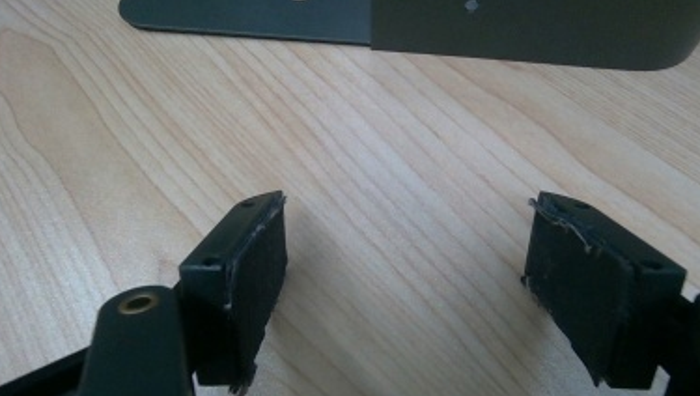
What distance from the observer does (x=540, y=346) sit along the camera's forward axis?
0.311 feet

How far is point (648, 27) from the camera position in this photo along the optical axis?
0.12m

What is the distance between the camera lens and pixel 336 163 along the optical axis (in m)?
0.12

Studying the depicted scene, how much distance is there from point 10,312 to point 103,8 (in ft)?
0.40

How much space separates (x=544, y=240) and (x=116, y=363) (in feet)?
0.25

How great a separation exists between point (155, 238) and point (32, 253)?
1.31 inches

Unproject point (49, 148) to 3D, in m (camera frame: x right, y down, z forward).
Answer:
(-0.095, -0.016, 0.132)

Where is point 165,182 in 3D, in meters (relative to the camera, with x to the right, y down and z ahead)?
(-0.055, -0.005, 0.123)

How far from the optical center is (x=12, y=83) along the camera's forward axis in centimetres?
14.7

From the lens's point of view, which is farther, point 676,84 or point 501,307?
point 676,84

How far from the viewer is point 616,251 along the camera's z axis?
63mm

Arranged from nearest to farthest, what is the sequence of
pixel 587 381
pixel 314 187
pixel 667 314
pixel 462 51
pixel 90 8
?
pixel 667 314 → pixel 587 381 → pixel 314 187 → pixel 462 51 → pixel 90 8

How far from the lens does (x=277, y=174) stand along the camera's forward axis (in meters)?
0.12

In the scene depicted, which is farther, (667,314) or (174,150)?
(174,150)

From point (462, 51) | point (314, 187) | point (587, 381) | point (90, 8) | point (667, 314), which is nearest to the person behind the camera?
point (667, 314)

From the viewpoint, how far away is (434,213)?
114mm

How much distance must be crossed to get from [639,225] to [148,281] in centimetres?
13.5

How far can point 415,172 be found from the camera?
0.12m

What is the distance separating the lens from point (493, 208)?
11.4 centimetres

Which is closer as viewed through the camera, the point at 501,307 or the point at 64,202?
the point at 501,307

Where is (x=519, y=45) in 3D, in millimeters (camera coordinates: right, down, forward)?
(58, -52, 136)

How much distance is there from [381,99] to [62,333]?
111 mm

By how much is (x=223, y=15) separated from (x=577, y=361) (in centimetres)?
16.4
